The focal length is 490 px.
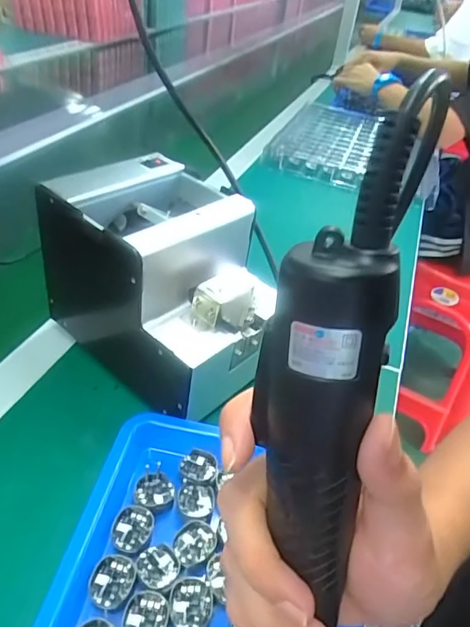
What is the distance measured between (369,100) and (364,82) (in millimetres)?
52

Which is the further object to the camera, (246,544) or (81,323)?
(81,323)

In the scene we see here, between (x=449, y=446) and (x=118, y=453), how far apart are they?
224 millimetres

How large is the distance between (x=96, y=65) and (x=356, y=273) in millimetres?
1832

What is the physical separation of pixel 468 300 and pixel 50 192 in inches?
41.18

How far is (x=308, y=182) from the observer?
0.851 m

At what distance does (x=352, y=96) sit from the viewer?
1.255m

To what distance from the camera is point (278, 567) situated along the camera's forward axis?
0.183 m

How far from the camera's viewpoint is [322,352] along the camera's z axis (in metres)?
0.145

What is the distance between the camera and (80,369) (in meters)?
0.428

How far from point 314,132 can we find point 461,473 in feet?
2.825

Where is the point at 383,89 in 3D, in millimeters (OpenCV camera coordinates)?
(339, -510, 1109)

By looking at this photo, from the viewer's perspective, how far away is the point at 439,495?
274mm

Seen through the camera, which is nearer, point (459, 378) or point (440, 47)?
point (459, 378)

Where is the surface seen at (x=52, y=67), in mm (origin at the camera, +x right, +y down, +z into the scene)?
(-631, -848, 1680)

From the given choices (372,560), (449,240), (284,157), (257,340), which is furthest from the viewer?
(449,240)

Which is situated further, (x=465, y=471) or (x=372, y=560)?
(x=465, y=471)

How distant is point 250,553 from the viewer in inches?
7.29

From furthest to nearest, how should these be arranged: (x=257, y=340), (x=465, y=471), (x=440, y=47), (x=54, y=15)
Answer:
1. (x=440, y=47)
2. (x=54, y=15)
3. (x=257, y=340)
4. (x=465, y=471)

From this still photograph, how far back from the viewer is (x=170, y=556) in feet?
0.994

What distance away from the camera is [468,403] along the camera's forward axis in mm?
1291

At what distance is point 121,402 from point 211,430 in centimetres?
8.8

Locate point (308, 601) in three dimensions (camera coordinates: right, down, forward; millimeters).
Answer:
(27, 107, 181)
